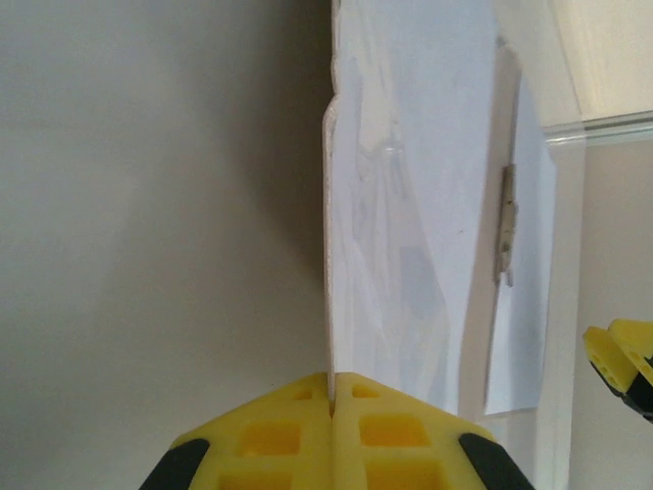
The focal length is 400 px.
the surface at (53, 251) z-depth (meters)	0.08
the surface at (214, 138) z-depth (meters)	0.11
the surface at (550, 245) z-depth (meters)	0.51
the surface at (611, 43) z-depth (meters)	0.57
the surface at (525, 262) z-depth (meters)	0.41
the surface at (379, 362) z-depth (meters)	0.19
